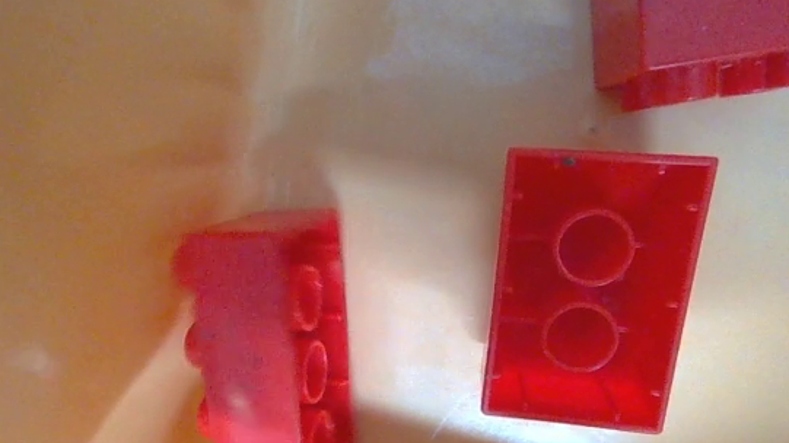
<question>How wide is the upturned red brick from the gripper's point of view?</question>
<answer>Approx. 3.1 cm.</answer>
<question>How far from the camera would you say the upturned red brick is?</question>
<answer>Approx. 9.4 cm.</answer>
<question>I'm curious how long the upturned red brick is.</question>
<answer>Approx. 4.8 cm.</answer>
